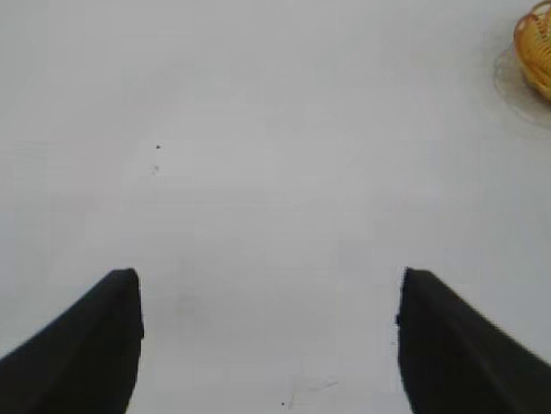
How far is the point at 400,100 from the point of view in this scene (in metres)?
0.329

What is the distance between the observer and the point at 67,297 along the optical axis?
0.264 meters

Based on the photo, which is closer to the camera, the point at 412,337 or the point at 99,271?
the point at 412,337

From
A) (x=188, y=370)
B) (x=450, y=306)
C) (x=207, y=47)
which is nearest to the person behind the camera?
(x=450, y=306)

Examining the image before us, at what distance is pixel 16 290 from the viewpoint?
265 mm

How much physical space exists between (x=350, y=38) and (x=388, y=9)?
3.8 cm

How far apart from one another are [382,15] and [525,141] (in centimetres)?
12.4

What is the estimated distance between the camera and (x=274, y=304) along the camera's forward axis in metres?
0.262

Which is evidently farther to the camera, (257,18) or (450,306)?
(257,18)

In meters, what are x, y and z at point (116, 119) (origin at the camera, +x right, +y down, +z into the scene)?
(-0.088, -0.049, 0.322)

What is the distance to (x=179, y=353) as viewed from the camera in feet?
0.822

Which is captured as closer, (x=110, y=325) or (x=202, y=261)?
(x=110, y=325)

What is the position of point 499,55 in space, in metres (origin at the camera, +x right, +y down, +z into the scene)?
(0.135, -0.091, 0.350)

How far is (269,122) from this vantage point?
320mm

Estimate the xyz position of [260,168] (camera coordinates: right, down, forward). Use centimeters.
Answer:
(-0.8, -2.0, 30.3)

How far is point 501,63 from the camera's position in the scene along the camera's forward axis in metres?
0.346

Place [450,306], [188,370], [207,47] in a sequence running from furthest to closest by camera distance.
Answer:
[207,47] > [188,370] > [450,306]

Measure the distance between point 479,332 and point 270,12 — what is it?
0.316 meters

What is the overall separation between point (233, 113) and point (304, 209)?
7.4 cm

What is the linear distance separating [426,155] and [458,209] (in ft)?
0.117

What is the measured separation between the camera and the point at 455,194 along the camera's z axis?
0.966 ft

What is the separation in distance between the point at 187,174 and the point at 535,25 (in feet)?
0.716

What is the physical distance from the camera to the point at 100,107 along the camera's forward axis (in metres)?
0.326
